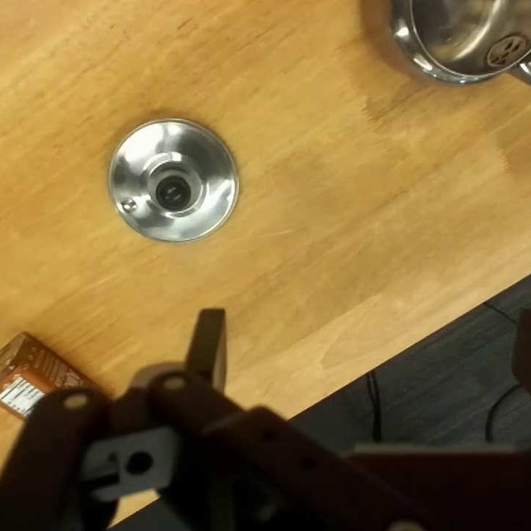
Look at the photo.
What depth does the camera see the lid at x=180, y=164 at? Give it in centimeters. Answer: 39.1 cm or so.
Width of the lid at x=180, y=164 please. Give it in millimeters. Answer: Around 95 mm, I'd say.
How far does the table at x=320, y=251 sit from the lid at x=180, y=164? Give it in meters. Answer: It's about 0.139 m.
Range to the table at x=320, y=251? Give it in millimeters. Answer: Around 456 mm.
